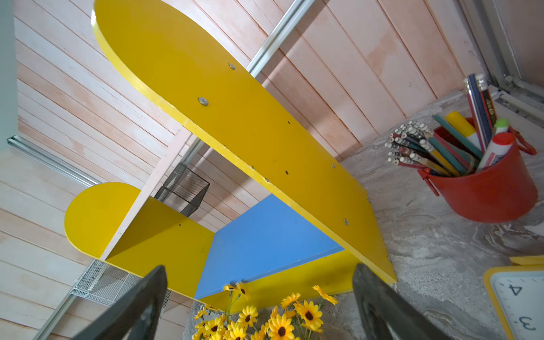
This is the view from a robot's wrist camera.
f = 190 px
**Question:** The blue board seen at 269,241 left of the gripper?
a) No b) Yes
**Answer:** a) No

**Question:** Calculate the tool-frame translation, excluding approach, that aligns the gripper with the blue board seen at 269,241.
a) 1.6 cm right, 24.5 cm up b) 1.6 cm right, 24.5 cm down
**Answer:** b) 1.6 cm right, 24.5 cm down

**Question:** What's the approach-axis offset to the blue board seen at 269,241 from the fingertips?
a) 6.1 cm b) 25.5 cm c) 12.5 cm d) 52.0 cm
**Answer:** b) 25.5 cm

